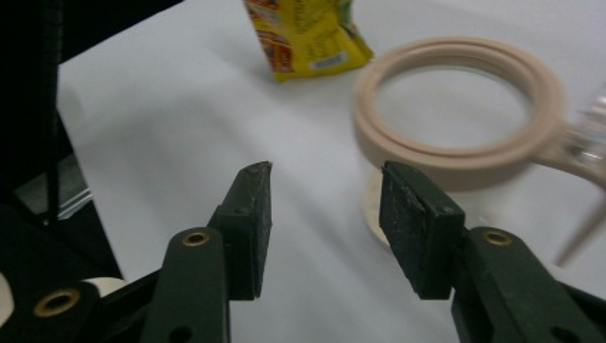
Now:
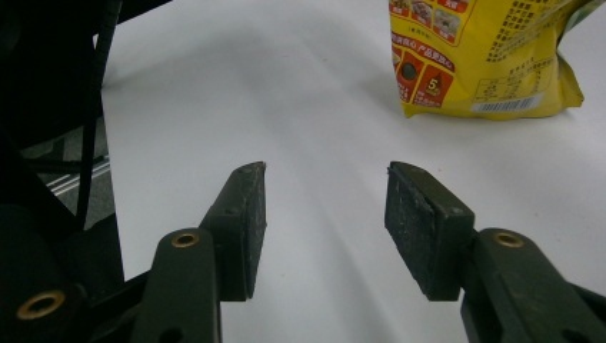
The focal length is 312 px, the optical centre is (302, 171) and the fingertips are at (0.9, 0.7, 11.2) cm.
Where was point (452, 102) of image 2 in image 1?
[299, 66]
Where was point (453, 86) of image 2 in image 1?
[294, 55]
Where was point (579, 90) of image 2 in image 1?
[368, 47]
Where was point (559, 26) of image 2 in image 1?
[333, 10]
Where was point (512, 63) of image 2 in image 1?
[314, 33]
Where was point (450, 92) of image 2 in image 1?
[294, 59]
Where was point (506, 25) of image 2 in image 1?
[296, 13]
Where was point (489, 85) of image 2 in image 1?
[308, 49]
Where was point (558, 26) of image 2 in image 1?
[333, 10]
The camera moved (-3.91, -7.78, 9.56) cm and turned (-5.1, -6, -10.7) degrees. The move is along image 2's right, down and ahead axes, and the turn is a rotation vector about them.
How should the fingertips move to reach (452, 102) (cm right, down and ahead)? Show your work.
Match in image 1: (299, 66)
Lens distortion: small
Without the rotation = (299, 66) rotated by (5.1, 6, 10.7) degrees = (355, 38)
Parallax in x = 355 - 452 = -97 px
Pixels from centre = 355 - 302 = 53 px
Depth = (focal length × move right - pixels from centre × move ahead) / parallax = (312 × (-3.91) - 53 × 9.56) / (-97) = (-1219.92 - 506.68) / (-97) = -1726.6 / (-97) = 17.8 cm
Right of the camera = (x - centre x) × depth / focal length = (452 - 302) × 17.8 / 312 = 8.6 cm
Down from the camera = (y - centre y) × depth / focal length = (102 - 171) × 17.8 / 312 = -3.9 cm
From the fingertips = (right, down, depth) - fingertips = (8.6, -3.9, 17.8) - (0.9, 0.7, 11.2) = (7.7, -4.6, 6.6) cm
Between the fingers? no
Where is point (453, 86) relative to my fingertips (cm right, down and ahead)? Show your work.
Match in image 1: (294, 55)
Lens distortion: small
Without the rotation = (294, 55) rotated by (5.1, 6, 10.7) degrees = (352, 25)
Parallax in x = 352 - 453 = -101 px
Pixels from centre = 352 - 302 = 50 px
Depth = (focal length × move right - pixels from centre × move ahead) / parallax = (312 × (-3.91) - 50 × 9.56) / (-101) = (-1219.92 - 478) / (-101) = -1697.92 / (-101) = 16.8 cm
Right of the camera = (x - centre x) × depth / focal length = (453 - 302) × 16.8 / 312 = 8.1 cm
Down from the camera = (y - centre y) × depth / focal length = (86 - 171) × 16.8 / 312 = -4.6 cm
From the fingertips = (right, down, depth) - fingertips = (8.1, -4.6, 16.8) - (0.9, 0.7, 11.2) = (7.2, -5.3, 5.6) cm
Between the fingers? no
